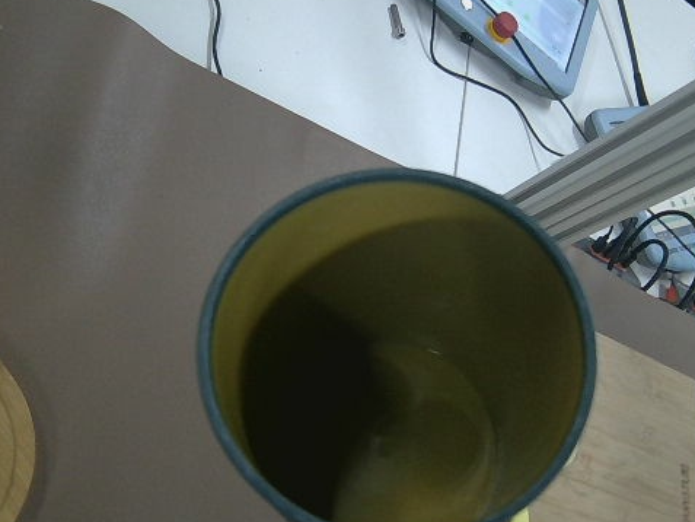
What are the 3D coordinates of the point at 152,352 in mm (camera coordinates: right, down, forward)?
(-113, 53, 396)

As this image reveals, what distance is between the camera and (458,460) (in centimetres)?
18.8

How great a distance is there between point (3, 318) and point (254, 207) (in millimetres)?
169

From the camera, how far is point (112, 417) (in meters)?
0.373

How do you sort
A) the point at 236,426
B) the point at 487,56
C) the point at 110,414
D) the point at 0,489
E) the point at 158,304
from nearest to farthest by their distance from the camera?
1. the point at 236,426
2. the point at 0,489
3. the point at 110,414
4. the point at 158,304
5. the point at 487,56

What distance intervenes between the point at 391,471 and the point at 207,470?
0.222m

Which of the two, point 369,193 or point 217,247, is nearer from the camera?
point 369,193

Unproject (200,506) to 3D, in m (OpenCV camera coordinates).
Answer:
(-0.082, 0.137, 0.381)

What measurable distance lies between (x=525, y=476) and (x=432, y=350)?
63mm

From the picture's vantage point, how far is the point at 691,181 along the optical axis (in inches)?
17.64

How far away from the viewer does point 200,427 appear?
39.5 centimetres

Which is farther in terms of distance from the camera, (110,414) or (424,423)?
(110,414)

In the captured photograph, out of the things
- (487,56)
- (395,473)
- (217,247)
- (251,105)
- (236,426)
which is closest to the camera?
(236,426)

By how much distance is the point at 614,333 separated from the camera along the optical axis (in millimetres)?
599

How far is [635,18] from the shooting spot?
103.2 cm

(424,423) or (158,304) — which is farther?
(158,304)

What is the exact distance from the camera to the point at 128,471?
36.8cm

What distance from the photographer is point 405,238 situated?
15.5 cm

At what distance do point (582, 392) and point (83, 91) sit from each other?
0.393m

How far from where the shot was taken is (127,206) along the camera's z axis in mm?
418

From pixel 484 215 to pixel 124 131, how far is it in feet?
1.140

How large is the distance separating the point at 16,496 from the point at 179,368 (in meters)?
0.106

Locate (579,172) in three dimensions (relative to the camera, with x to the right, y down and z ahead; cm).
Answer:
(16.5, -6.3, 47.9)
